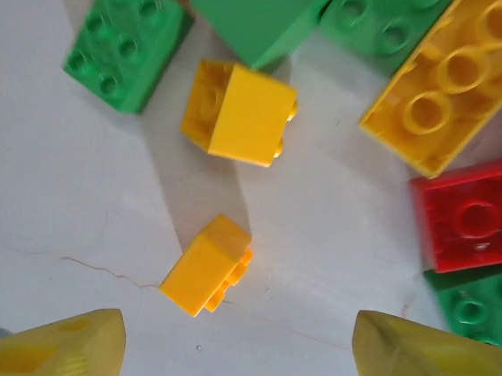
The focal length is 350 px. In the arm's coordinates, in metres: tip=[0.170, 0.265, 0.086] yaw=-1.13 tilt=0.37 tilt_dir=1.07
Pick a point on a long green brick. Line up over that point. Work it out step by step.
Long green brick: pixel (265, 25)
Going straight down, the gripper lands at: (272, 251)
Error right in the picture ≈ 0.001 m
Error up in the picture ≈ 0.087 m
Picture right, in the arm's axes = (cos(yaw), sin(yaw)) = (cos(-1.13), sin(-1.13)) = (0.427, -0.904)
Picture up, in the arm's axes = (-sin(yaw), cos(yaw)) = (0.904, 0.427)
Move = error right * picture right + error up * picture up = 0.001 * (0.427, -0.904) + 0.087 * (0.904, 0.427) = (0.079, 0.036) m
Goal = tip + move = (0.170, 0.265) + (0.079, 0.036) = (0.249, 0.301) m
Length of the move = sqrt(0.079^2 + 0.036^2) = 0.087 m
Lined up before moving (within 0.02 m)? 0.087 >= 0.02, so no
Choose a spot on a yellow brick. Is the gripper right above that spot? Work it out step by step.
Yellow brick: pixel (239, 111)
Going straight down, the gripper lands at: (272, 251)
Error right in the picture ≈ -0.008 m
Error up in the picture ≈ 0.060 m
Picture right, in the arm's axes = (cos(yaw), sin(yaw)) = (cos(-1.13), sin(-1.13)) = (0.427, -0.904)
Picture up, in the arm's axes = (-sin(yaw), cos(yaw)) = (0.904, 0.427)
Move = error right * picture right + error up * picture up = -0.008 * (0.427, -0.904) + 0.060 * (0.904, 0.427) = (0.051, 0.033) m
Goal = tip + move = (0.170, 0.265) + (0.051, 0.033) = (0.221, 0.298) m
Length of the move = sqrt(0.051^2 + 0.033^2) = 0.061 m
Lined up (within 0.02 m)? 0.061 >= 0.02, so no
